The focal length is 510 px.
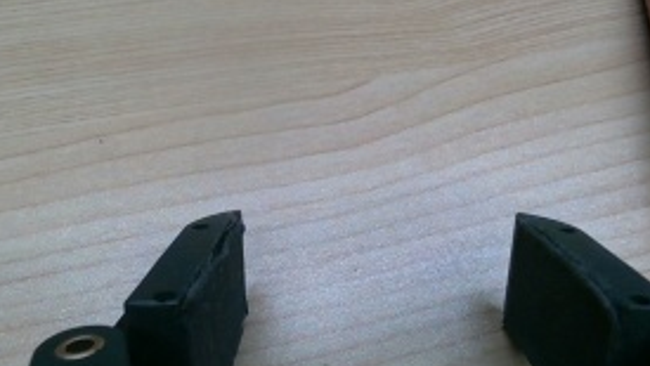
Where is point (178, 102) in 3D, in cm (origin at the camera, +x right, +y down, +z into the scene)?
(-3.9, -2.1, 14.0)

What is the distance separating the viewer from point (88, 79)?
5.72 inches

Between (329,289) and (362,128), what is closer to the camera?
(329,289)

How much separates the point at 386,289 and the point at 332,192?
0.028m

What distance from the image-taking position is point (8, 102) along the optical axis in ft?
0.460

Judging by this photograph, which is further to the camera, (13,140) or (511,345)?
(13,140)

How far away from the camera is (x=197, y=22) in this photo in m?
0.159

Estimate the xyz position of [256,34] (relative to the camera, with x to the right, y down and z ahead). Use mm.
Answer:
(-20, -44, 156)

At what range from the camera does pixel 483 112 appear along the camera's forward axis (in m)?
0.139

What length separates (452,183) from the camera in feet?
0.412

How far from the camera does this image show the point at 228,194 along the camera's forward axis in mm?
123

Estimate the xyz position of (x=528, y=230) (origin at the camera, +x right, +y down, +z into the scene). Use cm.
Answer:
(3.2, 0.8, 8.1)

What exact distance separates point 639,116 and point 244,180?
0.349 ft

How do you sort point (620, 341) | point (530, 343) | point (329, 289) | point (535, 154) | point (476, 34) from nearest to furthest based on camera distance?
point (620, 341) < point (530, 343) < point (329, 289) < point (535, 154) < point (476, 34)

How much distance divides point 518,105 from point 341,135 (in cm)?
4.9

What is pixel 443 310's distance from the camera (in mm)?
107

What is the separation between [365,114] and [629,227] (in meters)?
0.070

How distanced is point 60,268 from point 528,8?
15.1 cm

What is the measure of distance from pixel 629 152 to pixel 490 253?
0.050 metres

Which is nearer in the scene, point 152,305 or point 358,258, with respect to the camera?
point 152,305

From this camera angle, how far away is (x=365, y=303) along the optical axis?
107 mm

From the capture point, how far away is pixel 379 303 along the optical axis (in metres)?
0.107

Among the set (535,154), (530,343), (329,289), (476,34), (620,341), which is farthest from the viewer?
(476,34)
